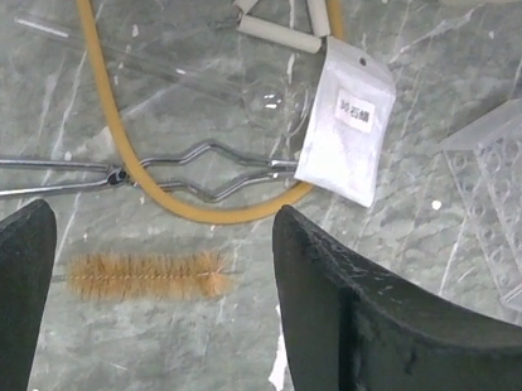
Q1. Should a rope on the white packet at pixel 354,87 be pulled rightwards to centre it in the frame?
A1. no

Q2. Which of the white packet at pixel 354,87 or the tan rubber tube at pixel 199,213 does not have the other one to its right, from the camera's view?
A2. the white packet

